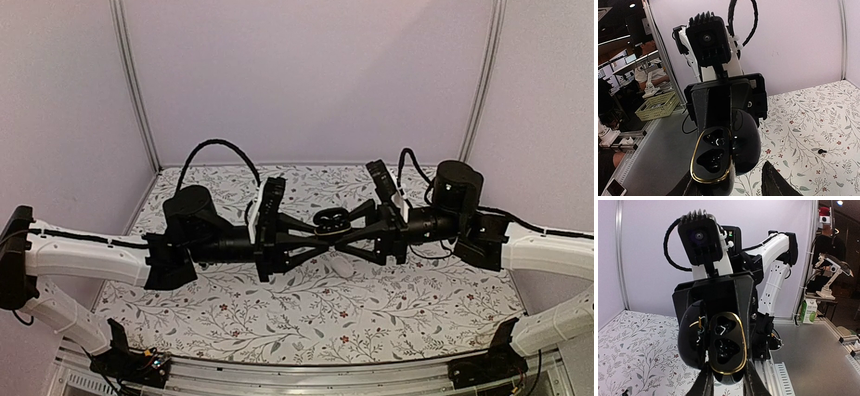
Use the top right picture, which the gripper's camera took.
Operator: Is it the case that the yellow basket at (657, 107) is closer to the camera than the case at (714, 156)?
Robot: no
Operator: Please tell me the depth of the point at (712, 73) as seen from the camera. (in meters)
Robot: 0.170 meters or so.
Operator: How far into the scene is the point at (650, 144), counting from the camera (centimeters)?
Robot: Roughly 60.6 centimeters.
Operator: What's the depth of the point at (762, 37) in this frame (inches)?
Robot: Depth: 25.0 inches.
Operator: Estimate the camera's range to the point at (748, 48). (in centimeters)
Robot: 66.7 centimeters.
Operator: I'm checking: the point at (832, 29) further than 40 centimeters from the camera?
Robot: yes
